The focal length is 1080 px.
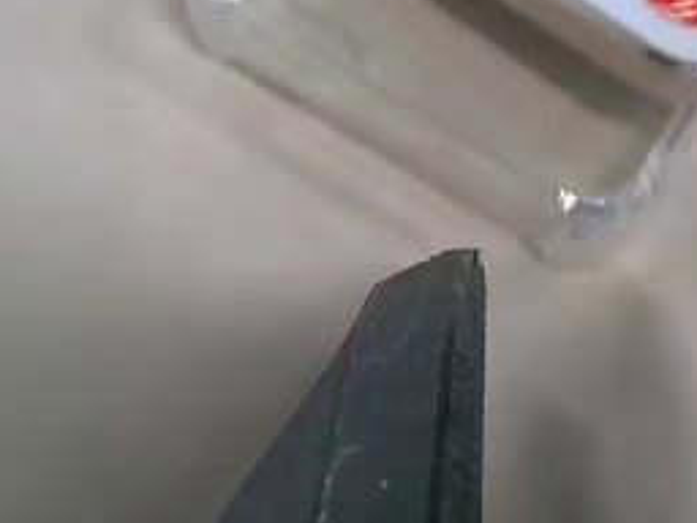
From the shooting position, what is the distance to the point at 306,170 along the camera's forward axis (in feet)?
0.376

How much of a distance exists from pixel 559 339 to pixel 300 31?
0.154ft

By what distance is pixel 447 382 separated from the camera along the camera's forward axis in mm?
86

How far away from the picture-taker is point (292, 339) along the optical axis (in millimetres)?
102

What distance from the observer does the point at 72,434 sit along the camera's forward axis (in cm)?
9.5

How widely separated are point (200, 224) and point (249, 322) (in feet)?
0.041

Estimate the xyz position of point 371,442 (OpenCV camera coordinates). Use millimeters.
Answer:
(2, 13, 76)

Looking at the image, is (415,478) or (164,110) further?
(164,110)

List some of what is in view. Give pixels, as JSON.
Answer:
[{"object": "clear plastic phone case", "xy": [385, 64]}]

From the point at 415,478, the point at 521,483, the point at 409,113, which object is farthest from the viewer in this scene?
the point at 409,113

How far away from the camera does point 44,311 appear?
103 mm

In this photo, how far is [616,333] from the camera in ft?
0.346

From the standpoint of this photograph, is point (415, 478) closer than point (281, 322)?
Yes

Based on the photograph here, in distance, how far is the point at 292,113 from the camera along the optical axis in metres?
0.118

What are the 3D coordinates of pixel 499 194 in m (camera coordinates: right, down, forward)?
(0.017, -0.007, 0.115)

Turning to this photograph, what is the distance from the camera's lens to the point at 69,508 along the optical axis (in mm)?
91

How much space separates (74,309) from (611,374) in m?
0.051
